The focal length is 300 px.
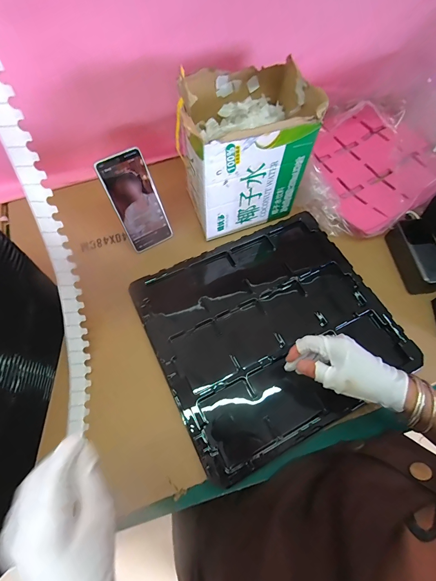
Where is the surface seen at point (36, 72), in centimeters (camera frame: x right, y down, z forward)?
(-38.8, -46.5, 63.9)

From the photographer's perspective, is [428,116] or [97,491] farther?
[428,116]

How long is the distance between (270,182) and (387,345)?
0.328 metres

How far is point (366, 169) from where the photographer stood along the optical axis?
657 mm

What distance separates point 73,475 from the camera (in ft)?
0.873

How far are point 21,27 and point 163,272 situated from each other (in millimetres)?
595

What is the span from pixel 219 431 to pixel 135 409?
0.213m

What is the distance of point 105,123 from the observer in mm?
688

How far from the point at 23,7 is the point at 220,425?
92.4cm

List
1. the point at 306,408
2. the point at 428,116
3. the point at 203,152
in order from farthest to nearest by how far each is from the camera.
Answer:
the point at 428,116 → the point at 306,408 → the point at 203,152

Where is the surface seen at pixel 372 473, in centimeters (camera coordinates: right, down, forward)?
(14.7, 17.4, 28.6)

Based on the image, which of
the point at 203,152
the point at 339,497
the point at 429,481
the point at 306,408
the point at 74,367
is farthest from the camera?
the point at 306,408

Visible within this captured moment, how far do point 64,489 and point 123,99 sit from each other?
0.729 m

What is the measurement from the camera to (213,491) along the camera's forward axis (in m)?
0.399

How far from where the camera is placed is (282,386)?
0.526 m

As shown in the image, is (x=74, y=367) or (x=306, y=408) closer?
(x=74, y=367)

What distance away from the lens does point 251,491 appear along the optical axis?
0.419 m

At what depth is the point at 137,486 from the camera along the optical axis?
0.401m

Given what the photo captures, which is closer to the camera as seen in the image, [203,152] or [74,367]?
[203,152]

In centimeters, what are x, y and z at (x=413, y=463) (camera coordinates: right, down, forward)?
(17.9, 15.8, 27.4)

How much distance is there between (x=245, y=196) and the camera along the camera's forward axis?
0.504m

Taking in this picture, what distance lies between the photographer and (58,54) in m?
0.637

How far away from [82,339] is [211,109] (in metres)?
0.417
